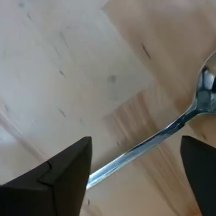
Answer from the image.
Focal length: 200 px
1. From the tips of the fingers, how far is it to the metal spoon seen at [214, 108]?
Roughly 4.4 cm.
